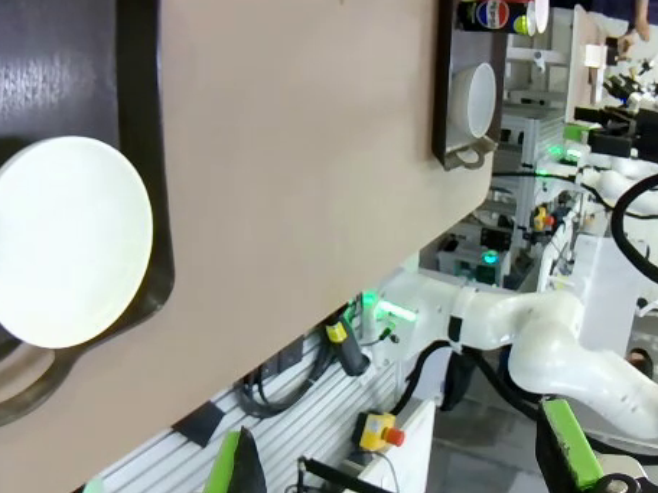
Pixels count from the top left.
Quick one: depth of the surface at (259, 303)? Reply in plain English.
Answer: The range from the camera to the surface at (259, 303) is 59.2 cm.
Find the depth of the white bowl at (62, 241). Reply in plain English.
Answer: The distance from the camera to the white bowl at (62, 241) is 27.3 cm.
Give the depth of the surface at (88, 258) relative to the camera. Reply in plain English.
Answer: The range from the camera to the surface at (88, 258) is 29.2 cm.
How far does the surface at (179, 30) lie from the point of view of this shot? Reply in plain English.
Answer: The distance from the camera to the surface at (179, 30) is 37.6 cm.
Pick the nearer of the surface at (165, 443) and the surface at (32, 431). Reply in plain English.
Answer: Of the surface at (165, 443) and the surface at (32, 431), the lower depth value goes to the surface at (32, 431).
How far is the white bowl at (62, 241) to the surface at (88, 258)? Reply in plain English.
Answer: A string stretched from the white bowl at (62, 241) to the surface at (88, 258) would measure 2.3 cm.
